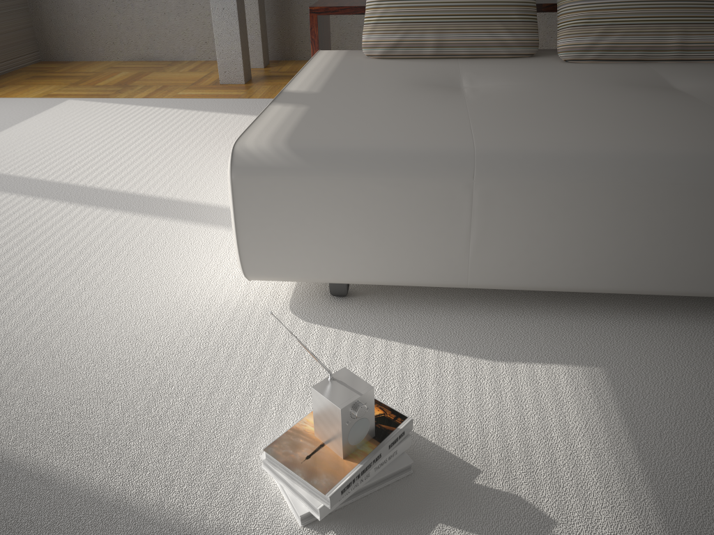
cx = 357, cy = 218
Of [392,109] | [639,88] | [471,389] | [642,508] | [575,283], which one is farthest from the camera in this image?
[639,88]

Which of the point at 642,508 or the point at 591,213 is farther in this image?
the point at 591,213

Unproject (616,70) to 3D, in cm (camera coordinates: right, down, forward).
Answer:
(104, -59, 247)

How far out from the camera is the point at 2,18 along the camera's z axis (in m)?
5.29

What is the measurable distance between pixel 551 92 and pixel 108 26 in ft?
15.5

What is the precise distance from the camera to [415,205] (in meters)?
1.69

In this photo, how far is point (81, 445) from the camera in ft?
4.63

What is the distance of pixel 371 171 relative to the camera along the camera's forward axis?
167 centimetres

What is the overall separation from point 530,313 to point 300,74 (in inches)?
53.4

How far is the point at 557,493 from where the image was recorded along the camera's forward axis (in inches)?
49.6

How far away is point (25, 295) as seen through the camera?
2011 mm

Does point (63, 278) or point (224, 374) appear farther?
point (63, 278)

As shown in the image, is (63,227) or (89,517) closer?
(89,517)

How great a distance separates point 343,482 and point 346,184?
30.9 inches

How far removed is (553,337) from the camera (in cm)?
174

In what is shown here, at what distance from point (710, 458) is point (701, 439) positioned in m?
0.05

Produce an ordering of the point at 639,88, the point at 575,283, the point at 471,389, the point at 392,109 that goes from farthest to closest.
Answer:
the point at 639,88
the point at 392,109
the point at 575,283
the point at 471,389

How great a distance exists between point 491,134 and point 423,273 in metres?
0.44

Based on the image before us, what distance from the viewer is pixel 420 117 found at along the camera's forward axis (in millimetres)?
1924

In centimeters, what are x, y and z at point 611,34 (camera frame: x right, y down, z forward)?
(105, -76, 256)

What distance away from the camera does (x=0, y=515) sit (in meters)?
1.25

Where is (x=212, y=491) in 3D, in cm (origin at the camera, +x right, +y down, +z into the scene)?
(-30, 57, 129)

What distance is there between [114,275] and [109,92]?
115 inches
